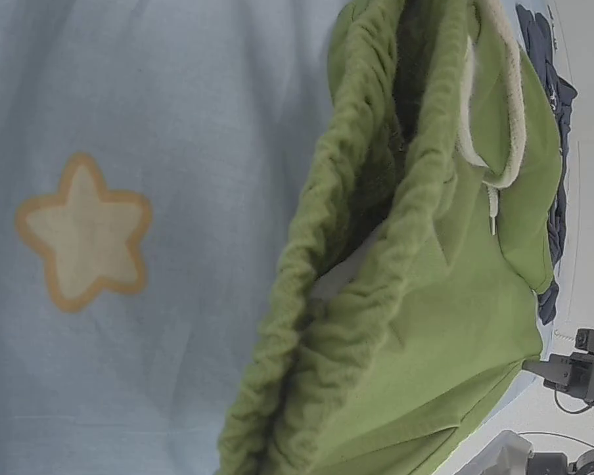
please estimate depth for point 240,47 0.12 m.
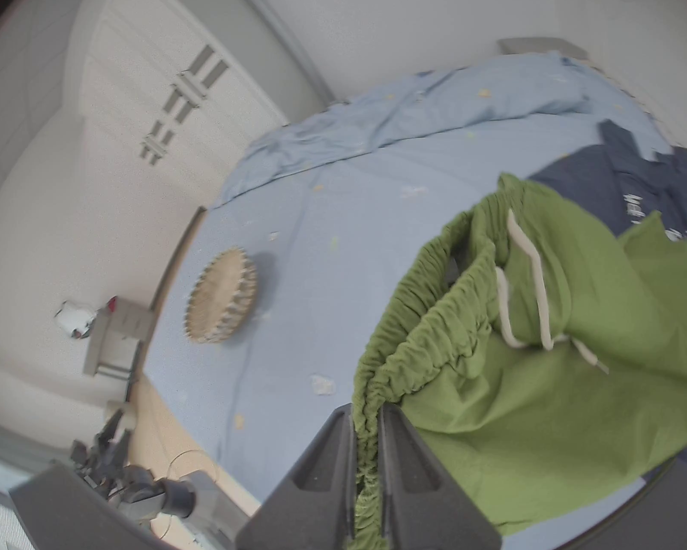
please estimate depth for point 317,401 0.33 m.
